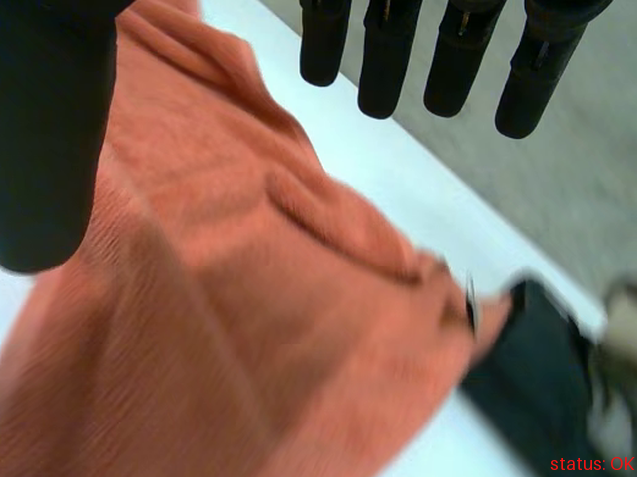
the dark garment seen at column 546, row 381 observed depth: 28.1 cm.
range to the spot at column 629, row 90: 56.1 cm.
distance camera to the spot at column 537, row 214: 64.5 cm.
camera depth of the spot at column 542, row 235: 65.0 cm.
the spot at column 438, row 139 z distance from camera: 67.3 cm.
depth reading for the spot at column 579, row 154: 60.3 cm.
